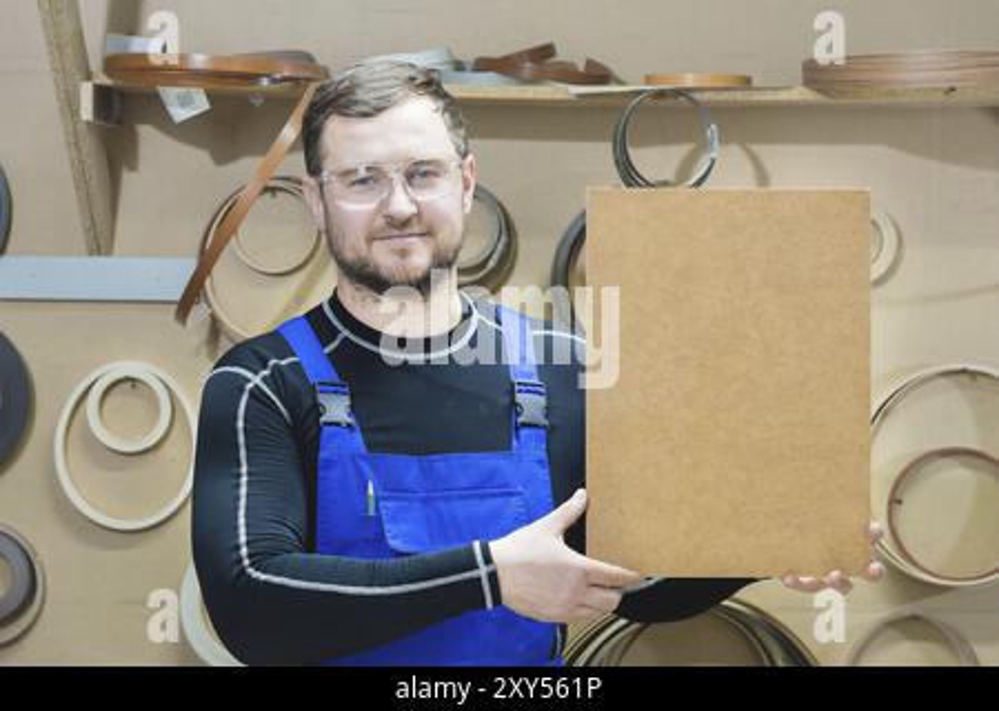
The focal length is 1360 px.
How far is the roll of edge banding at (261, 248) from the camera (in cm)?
294.5
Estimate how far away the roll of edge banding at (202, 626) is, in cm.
291.4
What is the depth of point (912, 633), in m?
3.010
